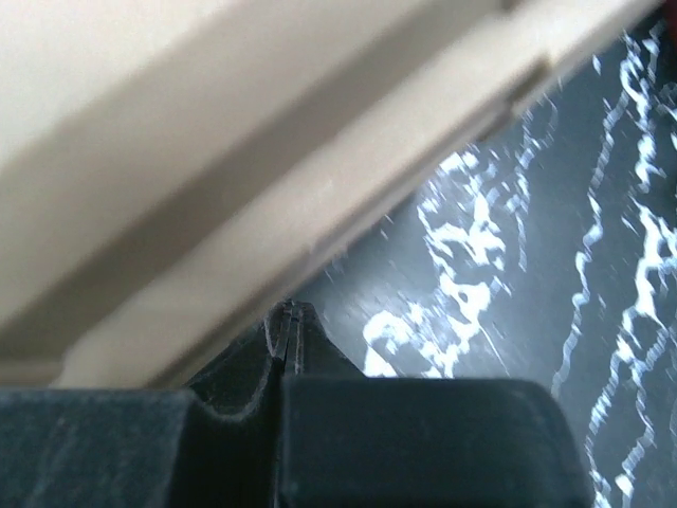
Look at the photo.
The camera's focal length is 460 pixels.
Pixel (x=661, y=481) sits two hundred forty-six millimetres from the camera.
The distance between the lens and pixel (x=591, y=130) is two hundred eighty-six millimetres.
Pixel (x=666, y=420) sits two hundred fifty-three millimetres from the camera.
Between pixel (x=394, y=314) and pixel (x=386, y=486), the one closer to the camera is pixel (x=386, y=486).
The camera is separated from pixel (x=584, y=404) by two hundred fifty-one millimetres.
As far as I can tell, pixel (x=639, y=397) is two hundred fifty-four millimetres from the camera.
